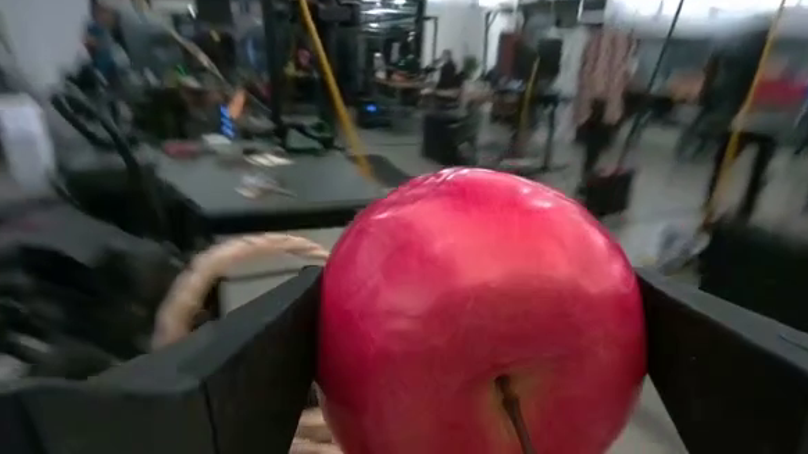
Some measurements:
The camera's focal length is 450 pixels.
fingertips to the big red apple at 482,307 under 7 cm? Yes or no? yes
